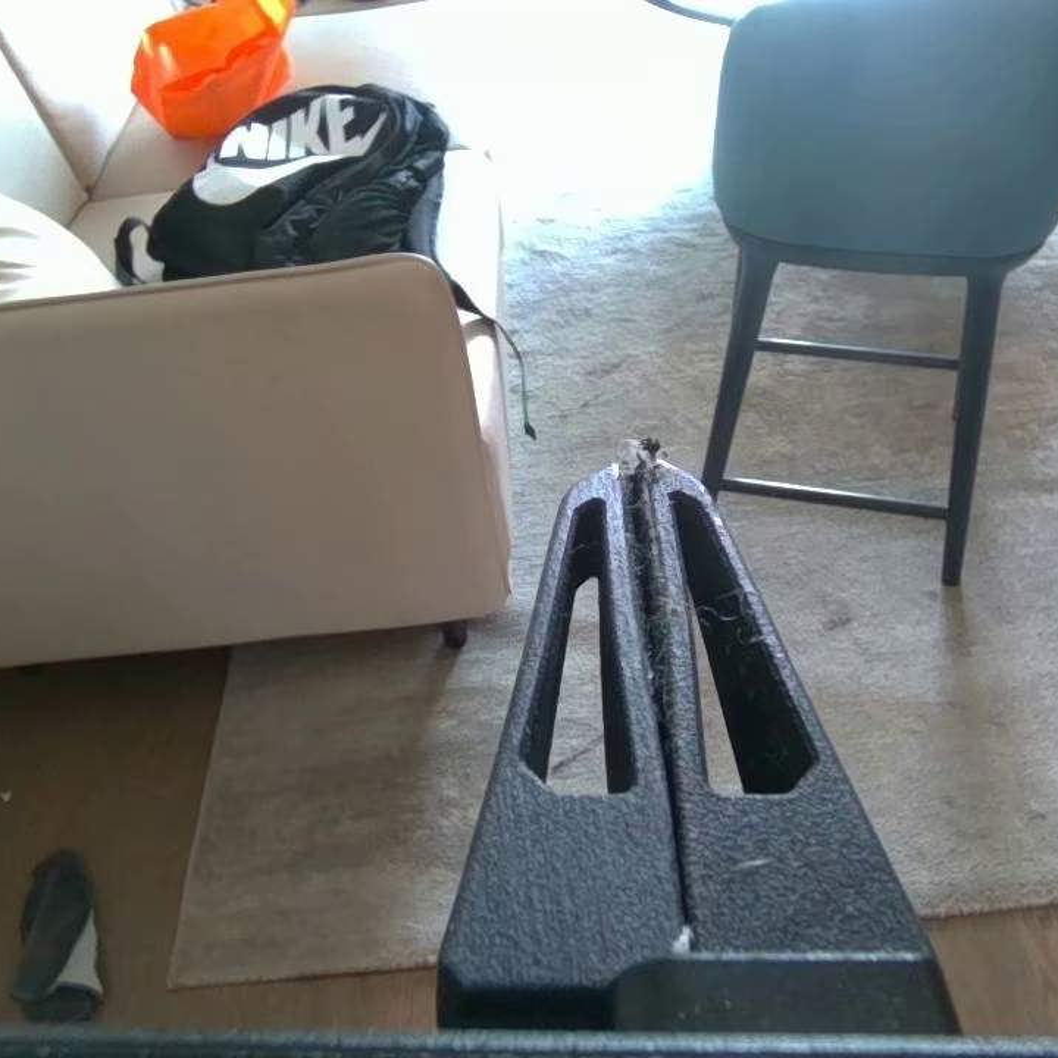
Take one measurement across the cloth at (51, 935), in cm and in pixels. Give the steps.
Actual size ≈ 9.2 cm
Endpoints: (20, 931), (98, 941)
Size in pixels = √((98 - 20)² + (941 - 931)²) = 79 px
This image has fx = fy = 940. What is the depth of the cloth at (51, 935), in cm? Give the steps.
Distance = focal length · actual size / size in pixels = 940 · 9.2 / 79 = 109.5 cm
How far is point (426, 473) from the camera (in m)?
1.04
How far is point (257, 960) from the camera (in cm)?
111.1
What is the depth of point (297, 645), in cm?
139.8
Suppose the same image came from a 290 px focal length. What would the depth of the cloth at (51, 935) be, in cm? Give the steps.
Distance = focal length · actual size / size in pixels = 290 · 9.2 / 79 = 33.8 cm
